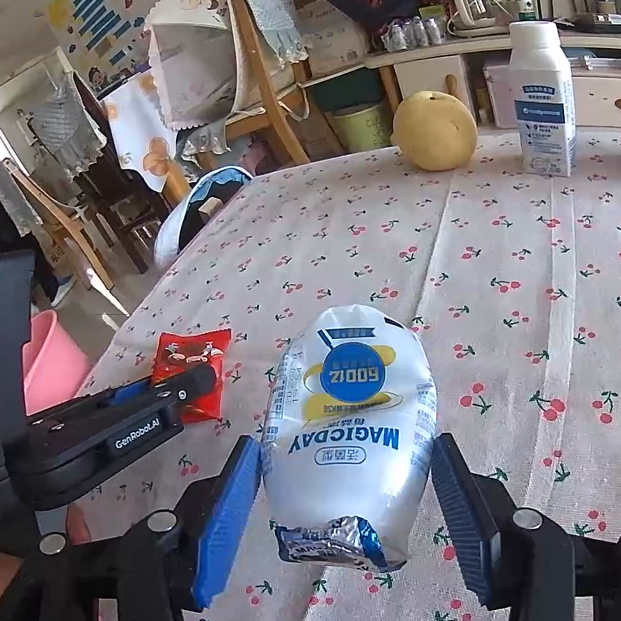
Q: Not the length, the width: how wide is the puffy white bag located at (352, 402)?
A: 5.1 centimetres
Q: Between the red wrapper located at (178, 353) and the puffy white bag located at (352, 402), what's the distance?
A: 16.6 centimetres
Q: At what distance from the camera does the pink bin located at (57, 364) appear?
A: 32.0 centimetres
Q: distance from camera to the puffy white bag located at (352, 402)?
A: 12.4 centimetres
